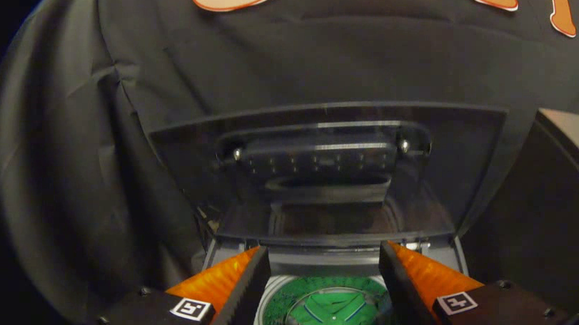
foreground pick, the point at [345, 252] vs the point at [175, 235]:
The point at [345, 252].
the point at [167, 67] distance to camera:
22.5 in.
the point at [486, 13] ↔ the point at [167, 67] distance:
34.9 in.
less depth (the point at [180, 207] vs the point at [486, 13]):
The point at [486, 13].
